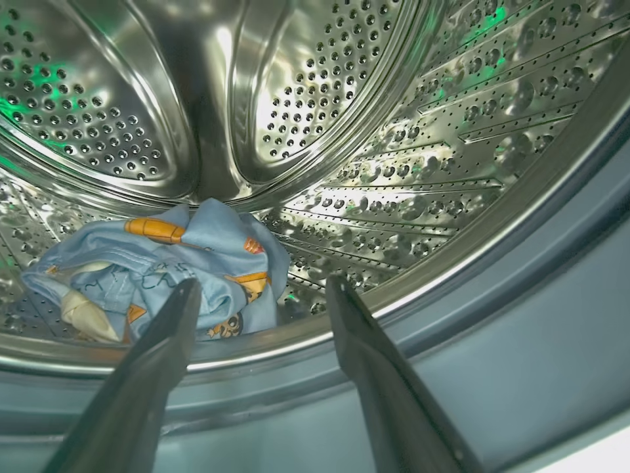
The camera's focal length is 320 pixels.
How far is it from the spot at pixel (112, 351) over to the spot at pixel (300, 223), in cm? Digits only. 24.8
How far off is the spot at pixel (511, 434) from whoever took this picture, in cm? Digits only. 12.3
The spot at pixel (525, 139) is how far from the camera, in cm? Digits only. 26.5
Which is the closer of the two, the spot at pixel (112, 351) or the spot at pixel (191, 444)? spot at pixel (191, 444)
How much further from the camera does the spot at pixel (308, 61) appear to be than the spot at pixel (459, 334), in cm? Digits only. 18.3
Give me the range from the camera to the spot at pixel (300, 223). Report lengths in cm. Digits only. 37.0
